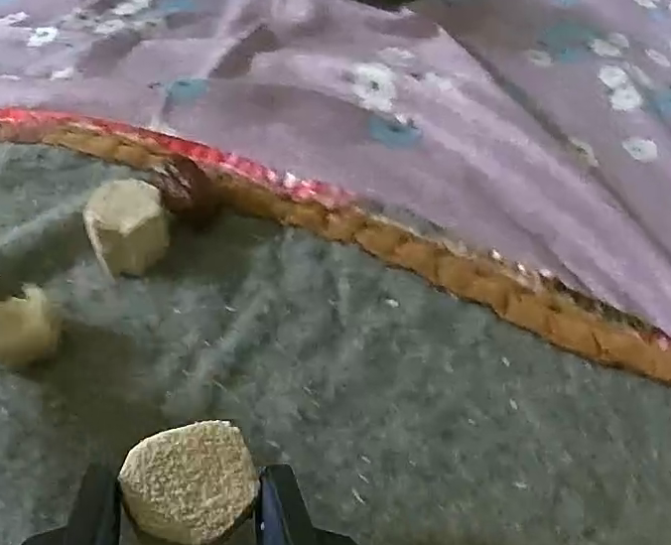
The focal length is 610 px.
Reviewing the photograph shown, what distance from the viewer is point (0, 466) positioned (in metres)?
0.142

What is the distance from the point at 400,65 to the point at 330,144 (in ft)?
0.236

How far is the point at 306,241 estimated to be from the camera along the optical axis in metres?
0.201

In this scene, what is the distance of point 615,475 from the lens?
15.3cm

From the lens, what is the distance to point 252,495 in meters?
0.109

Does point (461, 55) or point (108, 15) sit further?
point (108, 15)

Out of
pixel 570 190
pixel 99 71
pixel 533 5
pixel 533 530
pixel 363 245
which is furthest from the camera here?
pixel 533 5

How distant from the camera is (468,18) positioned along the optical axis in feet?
1.151

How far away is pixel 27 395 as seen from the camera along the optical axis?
0.158m

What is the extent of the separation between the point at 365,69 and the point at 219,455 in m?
0.213

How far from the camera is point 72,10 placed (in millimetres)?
355

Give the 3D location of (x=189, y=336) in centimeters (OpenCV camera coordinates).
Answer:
(-4.3, 1.9, 17.6)

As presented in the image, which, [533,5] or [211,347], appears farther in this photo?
[533,5]

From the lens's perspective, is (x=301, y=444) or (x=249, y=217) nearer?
(x=301, y=444)

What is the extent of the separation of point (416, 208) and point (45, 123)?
16.2cm

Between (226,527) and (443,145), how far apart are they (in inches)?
7.30

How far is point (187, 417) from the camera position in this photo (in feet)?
0.520

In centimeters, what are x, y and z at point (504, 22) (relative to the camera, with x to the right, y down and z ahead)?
(11.3, -15.5, 35.3)

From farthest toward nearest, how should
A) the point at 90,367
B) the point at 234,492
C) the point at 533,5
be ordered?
the point at 533,5 > the point at 90,367 > the point at 234,492

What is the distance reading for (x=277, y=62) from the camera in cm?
29.1

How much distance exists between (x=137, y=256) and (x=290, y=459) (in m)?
0.081

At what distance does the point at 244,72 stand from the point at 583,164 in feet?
0.533

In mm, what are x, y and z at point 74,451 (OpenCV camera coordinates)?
(-69, 48, 148)
